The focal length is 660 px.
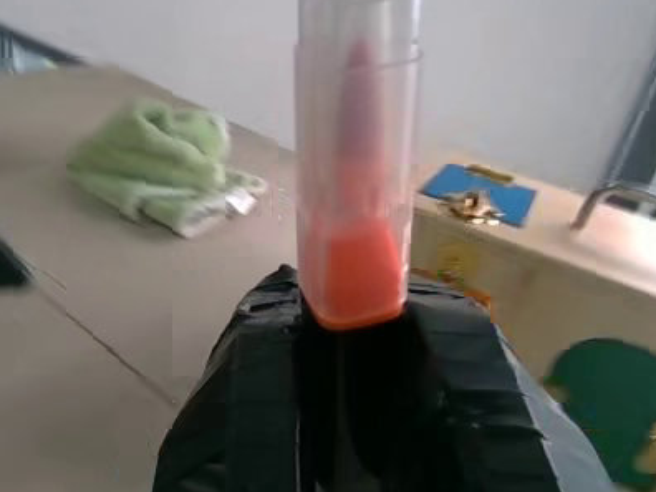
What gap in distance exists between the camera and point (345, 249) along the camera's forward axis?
0.223 ft

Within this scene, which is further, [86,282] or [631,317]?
[86,282]

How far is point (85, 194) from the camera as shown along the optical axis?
0.54 meters

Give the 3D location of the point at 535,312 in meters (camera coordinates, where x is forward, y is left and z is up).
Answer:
(0.323, -0.100, -0.032)

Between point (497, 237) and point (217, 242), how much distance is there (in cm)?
26.7

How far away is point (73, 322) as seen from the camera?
0.39 meters

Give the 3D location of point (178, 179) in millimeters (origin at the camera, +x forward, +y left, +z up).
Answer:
(524, 123, 54)

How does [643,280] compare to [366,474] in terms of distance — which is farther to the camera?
[643,280]

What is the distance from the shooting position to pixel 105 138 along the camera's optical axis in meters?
0.52

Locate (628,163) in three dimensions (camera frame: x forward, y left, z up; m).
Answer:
(0.635, -0.282, 0.078)

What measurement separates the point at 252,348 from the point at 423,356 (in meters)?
0.02

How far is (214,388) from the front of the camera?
6.5 cm

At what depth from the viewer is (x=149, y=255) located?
1.591 feet

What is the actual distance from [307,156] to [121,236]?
18.11 inches

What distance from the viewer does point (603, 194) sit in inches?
13.68

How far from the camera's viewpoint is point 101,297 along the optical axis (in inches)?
16.51

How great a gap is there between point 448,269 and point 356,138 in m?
0.28

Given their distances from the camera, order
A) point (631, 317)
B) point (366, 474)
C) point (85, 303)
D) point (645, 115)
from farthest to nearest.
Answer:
point (645, 115) > point (85, 303) > point (631, 317) > point (366, 474)

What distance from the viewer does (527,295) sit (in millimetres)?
322

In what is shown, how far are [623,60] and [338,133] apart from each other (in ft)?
2.14

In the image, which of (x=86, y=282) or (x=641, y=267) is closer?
(x=641, y=267)

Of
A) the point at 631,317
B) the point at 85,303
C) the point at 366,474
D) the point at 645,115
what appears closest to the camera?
the point at 366,474
